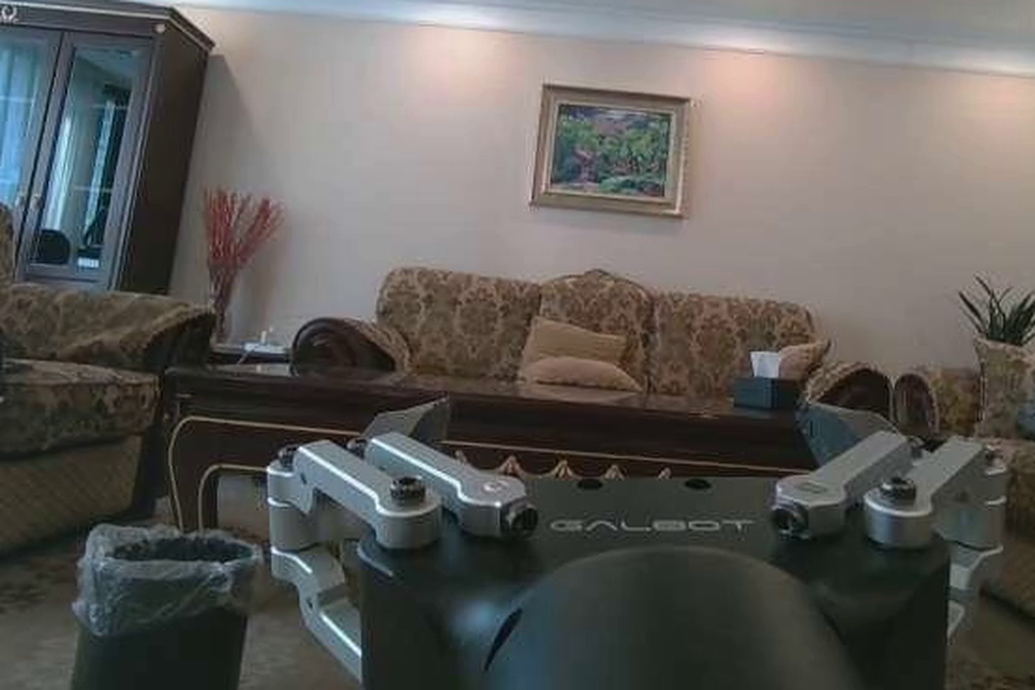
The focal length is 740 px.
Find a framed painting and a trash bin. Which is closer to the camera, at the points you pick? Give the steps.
Framed painting: pixel (612, 150), depth ≈ 386.1 cm
Trash bin: pixel (160, 599), depth ≈ 98.4 cm
Comparison: 98.4 < 386.1
Closer to the camera: trash bin
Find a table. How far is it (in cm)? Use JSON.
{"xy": [470, 419], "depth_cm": 154.6}
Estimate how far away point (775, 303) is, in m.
3.469
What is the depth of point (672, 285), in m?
3.767
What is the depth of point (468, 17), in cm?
397.5
